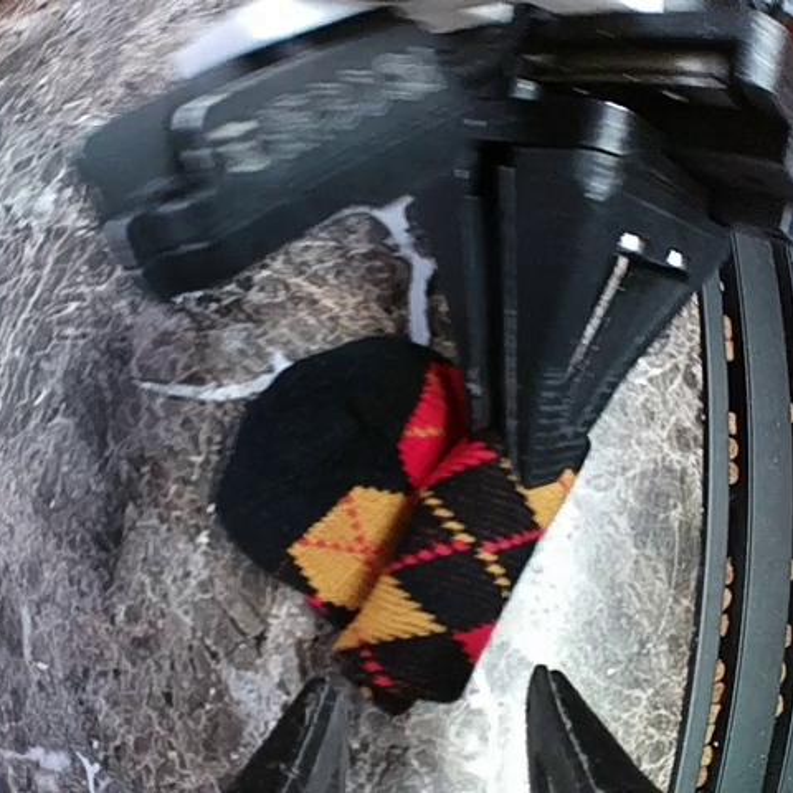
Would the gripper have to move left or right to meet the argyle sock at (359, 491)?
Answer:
left
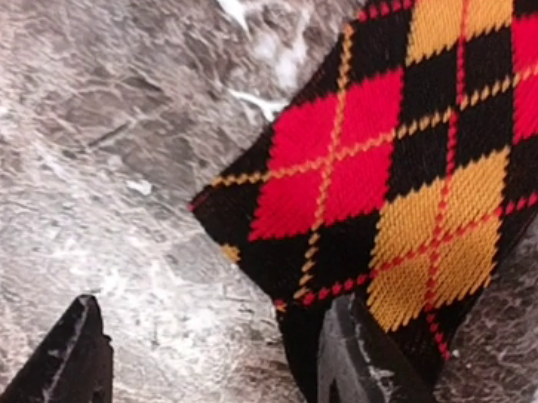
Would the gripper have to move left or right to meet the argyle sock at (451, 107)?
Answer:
right
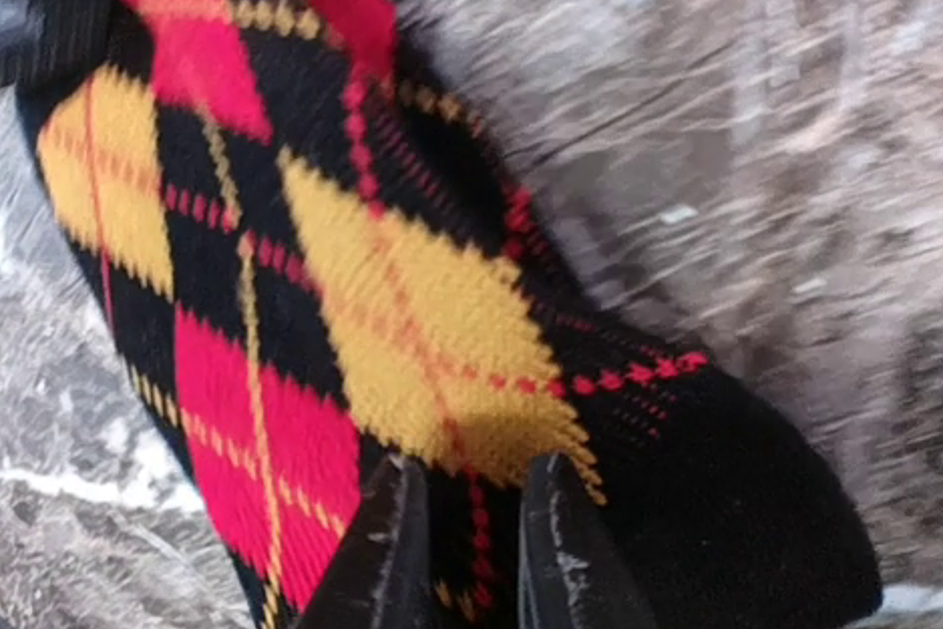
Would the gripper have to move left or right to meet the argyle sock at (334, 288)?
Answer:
left
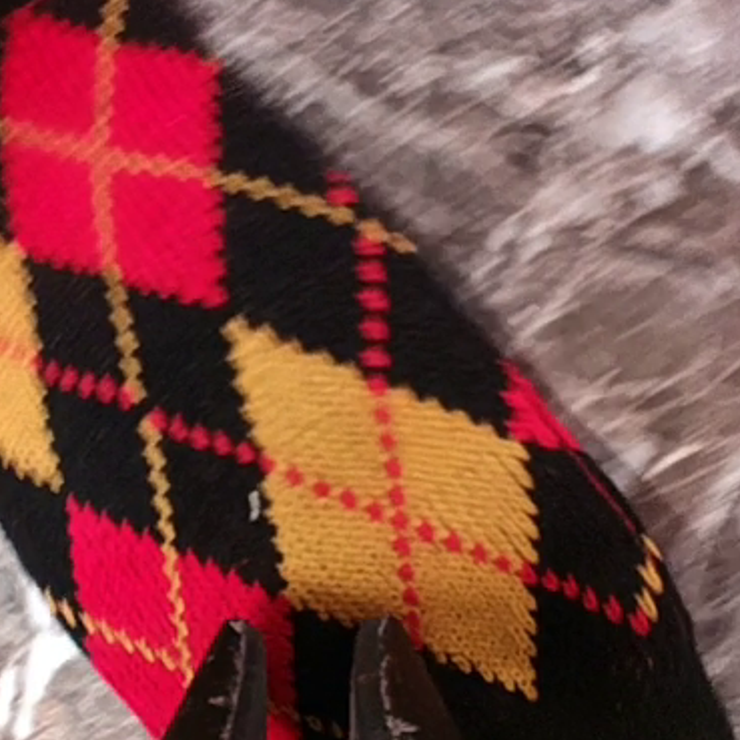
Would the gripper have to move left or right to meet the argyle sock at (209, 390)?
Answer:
left
